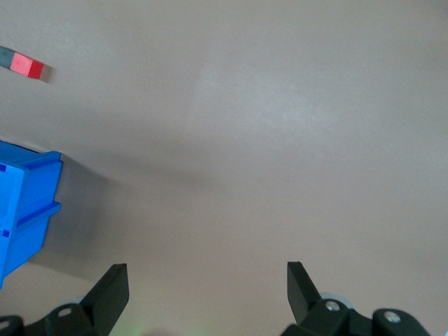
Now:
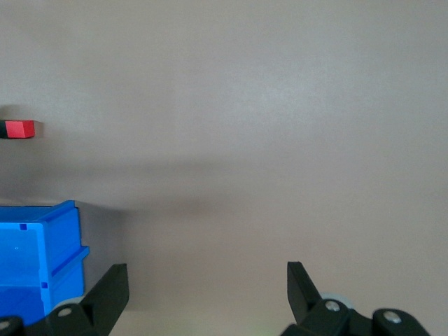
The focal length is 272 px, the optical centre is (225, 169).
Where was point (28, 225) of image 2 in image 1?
[8, 167]
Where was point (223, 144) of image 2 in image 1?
[231, 147]
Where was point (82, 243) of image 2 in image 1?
[55, 199]
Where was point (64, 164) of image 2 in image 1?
[62, 113]
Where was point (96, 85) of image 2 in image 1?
[123, 45]
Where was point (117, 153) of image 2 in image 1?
[122, 121]
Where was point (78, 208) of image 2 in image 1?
[62, 163]
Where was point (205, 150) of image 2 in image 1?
[211, 148]
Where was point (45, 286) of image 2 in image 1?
[6, 235]
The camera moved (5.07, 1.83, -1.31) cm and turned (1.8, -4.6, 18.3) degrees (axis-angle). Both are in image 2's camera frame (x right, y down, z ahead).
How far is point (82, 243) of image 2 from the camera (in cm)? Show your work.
Match in image 1: (55, 199)
Lens distortion: small
Without the rotation = (55, 199) rotated by (-1.8, 4.6, -18.3) degrees = (101, 253)
Shift in x = 101 - 82 = 19 px
Pixels from centre = 101 - 225 = -124 px
Depth = (focal length × move right - pixels from centre × move ahead) / shift = (272 × 5.07 - (-124) × (-1.31)) / 19 = (1379.04 - 162.44) / 19 = 1216.6 / 19 = 64.0 cm
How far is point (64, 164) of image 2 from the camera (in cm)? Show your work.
Match in image 1: (62, 113)
Lens distortion: small
Without the rotation = (62, 113) rotated by (-1.8, 4.6, -18.3) degrees = (83, 172)
Shift in x = 83 - 64 = 19 px
Pixels from centre = 83 - 225 = -142 px
Depth = (focal length × move right - pixels from centre × move ahead) / shift = (272 × 5.07 - (-142) × (-1.31)) / 19 = (1379.04 - 186.02) / 19 = 1193.02 / 19 = 62.8 cm
